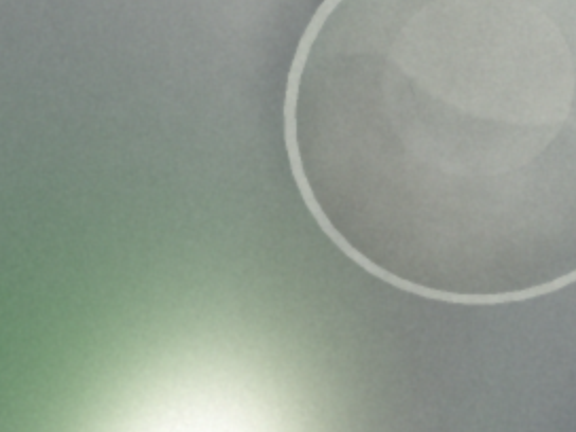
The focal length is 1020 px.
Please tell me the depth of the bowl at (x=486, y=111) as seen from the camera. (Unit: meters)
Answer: 0.300 m.
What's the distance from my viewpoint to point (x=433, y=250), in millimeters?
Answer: 299 mm.
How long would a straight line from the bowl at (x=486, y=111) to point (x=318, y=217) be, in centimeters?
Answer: 6.2 cm.
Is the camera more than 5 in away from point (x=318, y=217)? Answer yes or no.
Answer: Yes.
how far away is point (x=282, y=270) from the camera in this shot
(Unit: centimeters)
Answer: 33.5 cm.
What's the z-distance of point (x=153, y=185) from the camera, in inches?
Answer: 12.9 in.
